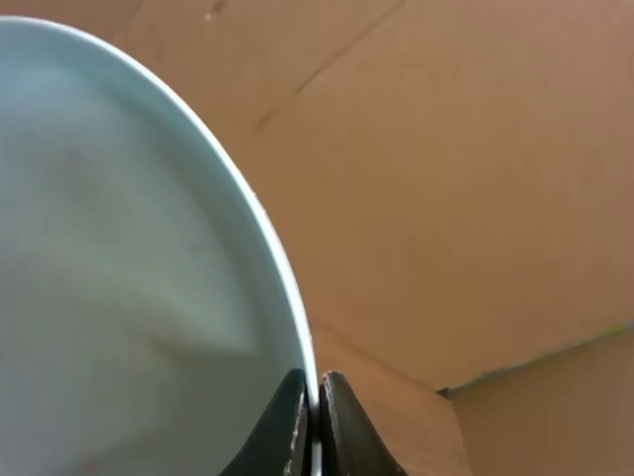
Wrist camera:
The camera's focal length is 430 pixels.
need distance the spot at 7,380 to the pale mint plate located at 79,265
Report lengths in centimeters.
5.1

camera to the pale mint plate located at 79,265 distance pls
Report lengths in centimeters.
13.0

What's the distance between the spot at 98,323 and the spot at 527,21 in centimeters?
43.0

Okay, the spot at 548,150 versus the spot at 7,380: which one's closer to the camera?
spot at 7,380

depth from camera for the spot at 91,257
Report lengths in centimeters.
12.8

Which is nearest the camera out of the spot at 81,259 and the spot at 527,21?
spot at 81,259

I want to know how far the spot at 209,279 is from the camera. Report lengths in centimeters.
11.8

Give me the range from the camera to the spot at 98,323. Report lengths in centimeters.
13.0

